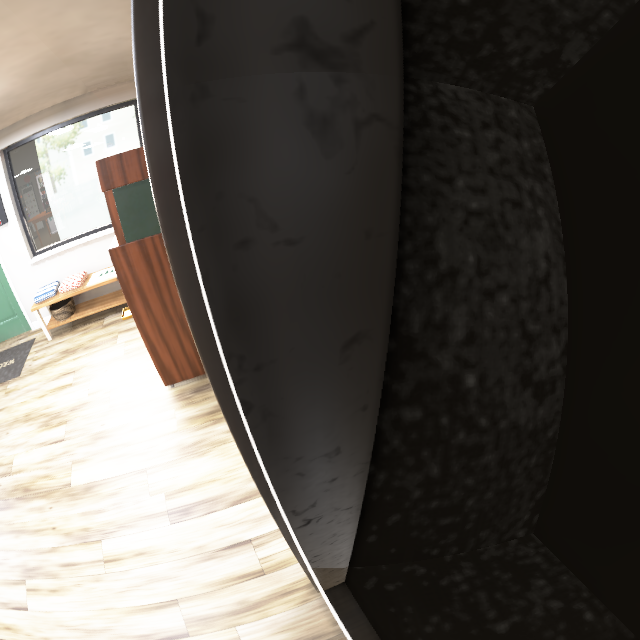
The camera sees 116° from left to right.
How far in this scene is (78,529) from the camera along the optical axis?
1.146m

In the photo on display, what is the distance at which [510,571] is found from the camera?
0.146 metres

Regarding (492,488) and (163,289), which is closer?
(492,488)

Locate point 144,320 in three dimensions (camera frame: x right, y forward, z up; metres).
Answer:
(-1.106, 1.781, -0.003)

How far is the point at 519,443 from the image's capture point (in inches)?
5.28

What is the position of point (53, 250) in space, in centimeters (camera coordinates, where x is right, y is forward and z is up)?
(-294.9, 256.0, 76.9)

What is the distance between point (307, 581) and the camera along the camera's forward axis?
1.084 meters

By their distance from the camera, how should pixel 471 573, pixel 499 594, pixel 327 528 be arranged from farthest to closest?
pixel 327 528, pixel 471 573, pixel 499 594

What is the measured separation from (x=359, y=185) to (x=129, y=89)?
11.484 feet

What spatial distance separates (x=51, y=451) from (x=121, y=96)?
3.194 m

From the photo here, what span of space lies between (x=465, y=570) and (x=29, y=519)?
240.1 cm

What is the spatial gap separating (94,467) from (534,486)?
2251 mm

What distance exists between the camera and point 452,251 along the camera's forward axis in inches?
5.89

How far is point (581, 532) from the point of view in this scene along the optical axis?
9.4 centimetres

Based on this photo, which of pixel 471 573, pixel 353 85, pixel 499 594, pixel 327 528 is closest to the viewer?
pixel 353 85

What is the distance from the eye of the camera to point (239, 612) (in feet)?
3.090

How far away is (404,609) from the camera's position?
0.399m

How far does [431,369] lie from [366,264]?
3.13 inches

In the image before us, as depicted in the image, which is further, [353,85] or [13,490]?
[13,490]

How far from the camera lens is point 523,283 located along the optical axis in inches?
4.52

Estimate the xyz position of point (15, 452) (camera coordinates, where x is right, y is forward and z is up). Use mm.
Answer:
(-2347, 1462, -1021)

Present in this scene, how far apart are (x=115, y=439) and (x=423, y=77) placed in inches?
91.19

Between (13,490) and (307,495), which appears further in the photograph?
(13,490)
